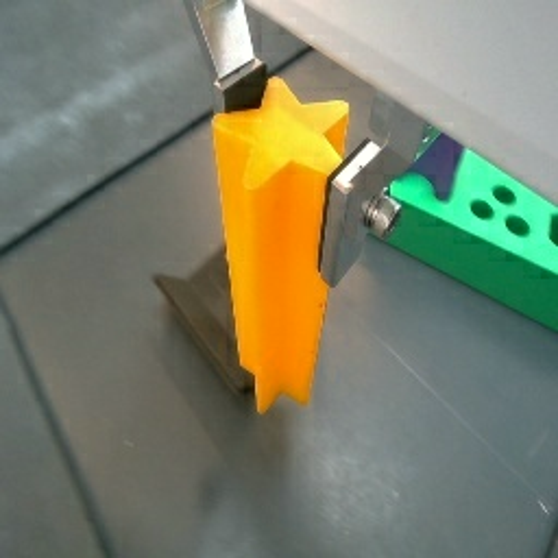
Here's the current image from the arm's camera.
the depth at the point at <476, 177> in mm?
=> 346
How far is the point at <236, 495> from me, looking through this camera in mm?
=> 259
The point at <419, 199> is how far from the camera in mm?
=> 333
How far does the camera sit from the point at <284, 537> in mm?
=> 245
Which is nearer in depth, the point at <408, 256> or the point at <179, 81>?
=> point at <408, 256>
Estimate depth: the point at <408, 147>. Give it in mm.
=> 95
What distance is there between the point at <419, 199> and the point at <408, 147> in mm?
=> 263
